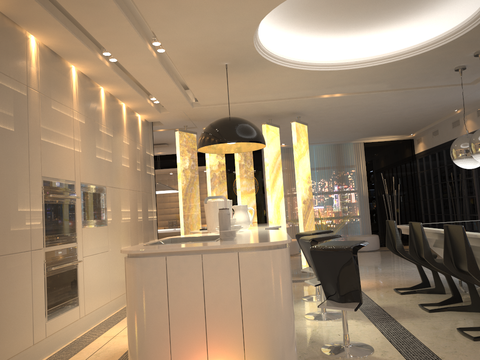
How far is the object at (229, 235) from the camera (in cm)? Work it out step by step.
Edges: (219, 236), (236, 234)
Physical span ≈ 10.9 cm
Span in pixels = √((236 − 219)² + (236 − 234)²) = 17 px
Focal length ≈ 420 px
Depth = focal length × physical span / span in pixels = 420 × 10.9 / 17 = 269.3 cm
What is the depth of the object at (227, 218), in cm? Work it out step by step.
Edges: (228, 208), (226, 230)
Physical span ≈ 15.4 cm
Span in pixels = √((228 − 226)² + (230 − 208)²) = 22 px
Depth = focal length × physical span / span in pixels = 420 × 15.4 / 22 = 294.0 cm
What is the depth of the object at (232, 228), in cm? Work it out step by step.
Edges: (215, 229), (243, 228)
Physical span ≈ 26.3 cm
Span in pixels = √((243 − 215)² + (229 − 228)²) = 28 px
Depth = focal length × physical span / span in pixels = 420 × 26.3 / 28 = 394.5 cm
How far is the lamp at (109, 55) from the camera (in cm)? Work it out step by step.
Edges: (101, 48), (116, 62)
Physical span ≈ 19.2 cm
Span in pixels = √((116 − 101)² + (62 − 48)²) = 21 px
Depth = focal length × physical span / span in pixels = 420 × 19.2 / 21 = 384.0 cm
